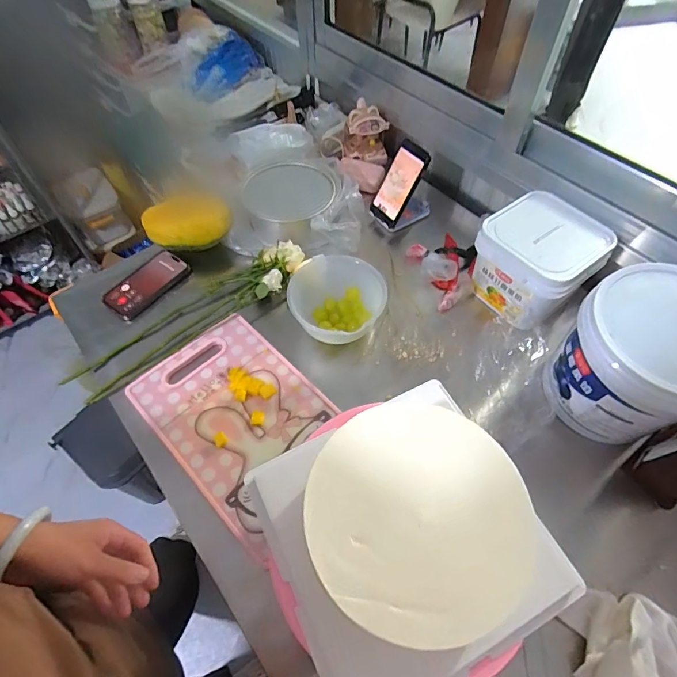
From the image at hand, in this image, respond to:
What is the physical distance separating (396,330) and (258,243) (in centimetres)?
31.9

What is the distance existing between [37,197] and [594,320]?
5.264ft

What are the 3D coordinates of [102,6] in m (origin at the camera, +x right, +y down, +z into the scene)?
(-0.691, -0.970, 1.247)

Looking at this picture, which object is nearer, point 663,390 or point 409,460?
point 409,460

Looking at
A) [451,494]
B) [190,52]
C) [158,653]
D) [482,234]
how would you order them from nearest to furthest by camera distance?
[451,494] < [158,653] < [482,234] < [190,52]

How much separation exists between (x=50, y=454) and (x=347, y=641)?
134.6 cm

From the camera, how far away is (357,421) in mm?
414

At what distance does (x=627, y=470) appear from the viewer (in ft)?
2.046

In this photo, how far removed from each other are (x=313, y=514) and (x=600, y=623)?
0.387 meters

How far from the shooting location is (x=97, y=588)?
1.490ft

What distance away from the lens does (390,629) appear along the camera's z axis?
329 mm

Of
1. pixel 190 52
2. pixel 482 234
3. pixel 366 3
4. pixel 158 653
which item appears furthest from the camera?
pixel 366 3

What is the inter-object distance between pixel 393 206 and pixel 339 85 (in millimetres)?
501

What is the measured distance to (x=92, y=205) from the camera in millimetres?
1602

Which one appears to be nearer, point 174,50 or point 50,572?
point 50,572

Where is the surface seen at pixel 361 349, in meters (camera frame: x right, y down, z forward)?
(0.040, 0.020, 0.742)

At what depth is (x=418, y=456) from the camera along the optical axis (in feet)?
1.283

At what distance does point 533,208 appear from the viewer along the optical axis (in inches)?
28.28

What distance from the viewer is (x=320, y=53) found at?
1.038m

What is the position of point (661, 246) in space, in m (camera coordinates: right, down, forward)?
(0.548, -0.156, 0.724)

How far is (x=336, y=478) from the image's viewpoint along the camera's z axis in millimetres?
392

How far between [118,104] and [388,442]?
165.0 centimetres

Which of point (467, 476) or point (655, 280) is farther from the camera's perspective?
point (655, 280)
